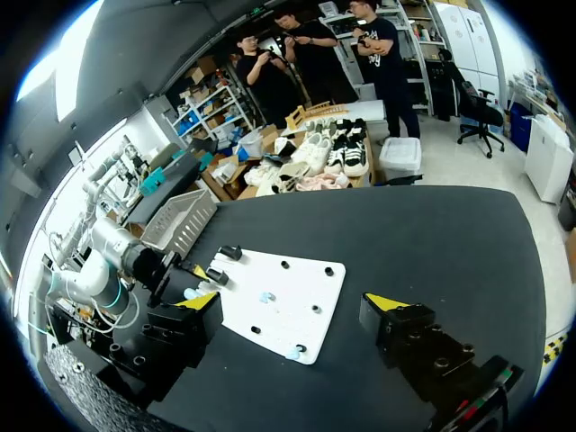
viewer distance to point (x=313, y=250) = 33.2 centimetres
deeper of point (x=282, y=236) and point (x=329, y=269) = point (x=282, y=236)
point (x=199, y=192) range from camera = 58.7 centimetres
